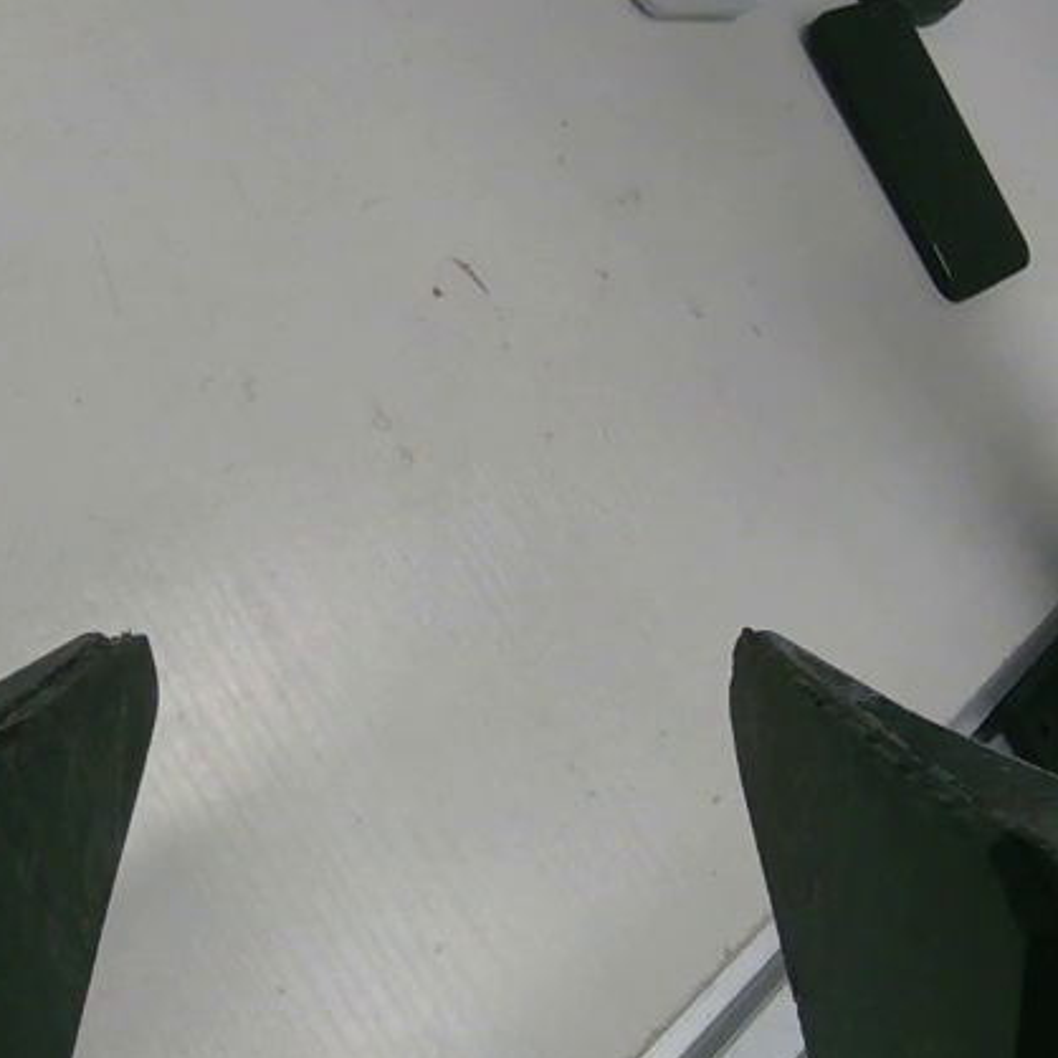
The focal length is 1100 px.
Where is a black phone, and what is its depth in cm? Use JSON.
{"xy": [869, 54], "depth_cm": 50.4}
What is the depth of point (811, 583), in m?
0.407
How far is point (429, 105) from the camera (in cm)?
38.5
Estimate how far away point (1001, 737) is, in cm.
43.2
